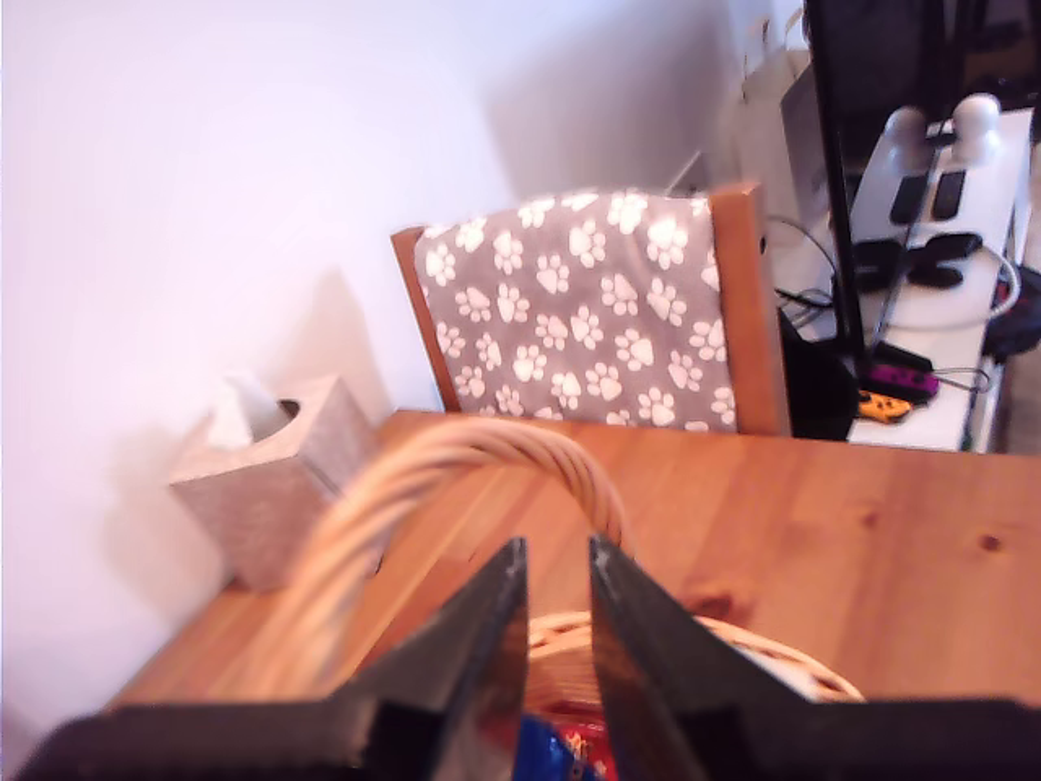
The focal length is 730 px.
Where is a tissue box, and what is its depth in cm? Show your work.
Location: (278, 472)
Endpoints: (209, 533), (366, 418)
Span in pixels = √((366 − 209)² + (533 − 418)²) = 195 px
True span ≈ 13.9 cm
Depth = focal length × true span ÷ span in pixels = 730 × 13.9 ÷ 195 = 52.0 cm
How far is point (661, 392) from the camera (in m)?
0.558
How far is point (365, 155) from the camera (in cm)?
68.8
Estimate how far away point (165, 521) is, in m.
0.570
